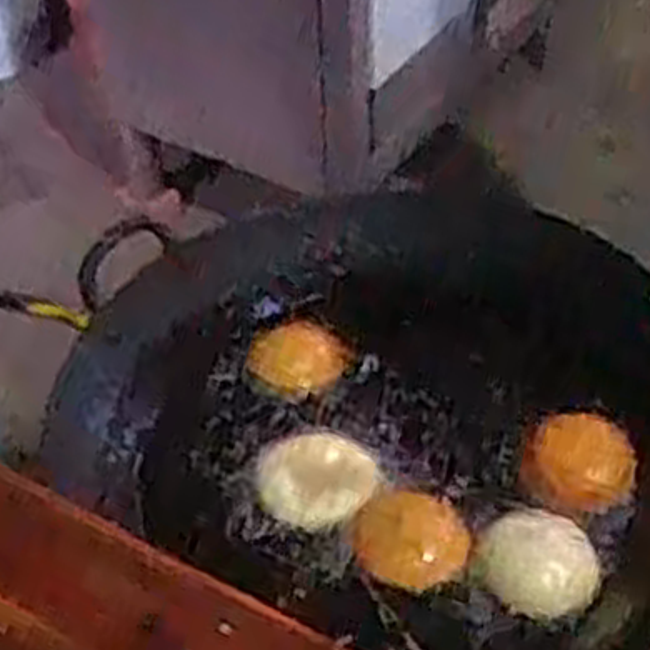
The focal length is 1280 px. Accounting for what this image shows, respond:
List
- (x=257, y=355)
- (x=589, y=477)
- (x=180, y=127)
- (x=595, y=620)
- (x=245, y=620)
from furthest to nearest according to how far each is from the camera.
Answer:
(x=180, y=127)
(x=257, y=355)
(x=589, y=477)
(x=595, y=620)
(x=245, y=620)

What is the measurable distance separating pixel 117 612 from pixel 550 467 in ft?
1.129

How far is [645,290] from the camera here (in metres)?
1.007

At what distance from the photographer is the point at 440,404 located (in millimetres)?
942

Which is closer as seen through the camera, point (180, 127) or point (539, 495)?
point (539, 495)

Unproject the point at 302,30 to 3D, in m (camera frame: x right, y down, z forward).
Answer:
(-0.030, -0.402, 1.776)

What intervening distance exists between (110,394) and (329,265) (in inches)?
8.69

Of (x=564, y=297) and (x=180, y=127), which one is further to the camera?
(x=180, y=127)

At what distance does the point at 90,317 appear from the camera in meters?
0.966

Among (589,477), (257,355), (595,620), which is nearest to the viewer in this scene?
(595,620)

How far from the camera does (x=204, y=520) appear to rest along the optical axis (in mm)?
883

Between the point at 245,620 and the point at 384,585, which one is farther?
the point at 384,585

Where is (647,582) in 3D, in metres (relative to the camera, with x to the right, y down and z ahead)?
(0.214, 0.171, 0.837)

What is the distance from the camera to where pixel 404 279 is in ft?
3.486

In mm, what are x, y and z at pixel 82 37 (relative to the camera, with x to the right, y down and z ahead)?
(-402, -476, 2159)

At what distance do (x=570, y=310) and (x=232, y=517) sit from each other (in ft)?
1.086

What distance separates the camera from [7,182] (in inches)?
94.34

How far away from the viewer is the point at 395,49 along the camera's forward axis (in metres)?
1.788

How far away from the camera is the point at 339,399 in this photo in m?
0.950

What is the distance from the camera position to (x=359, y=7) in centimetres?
168.3

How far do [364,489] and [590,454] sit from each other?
162 mm

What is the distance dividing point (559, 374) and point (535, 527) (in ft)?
0.761

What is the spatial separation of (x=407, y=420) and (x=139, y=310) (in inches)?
8.72
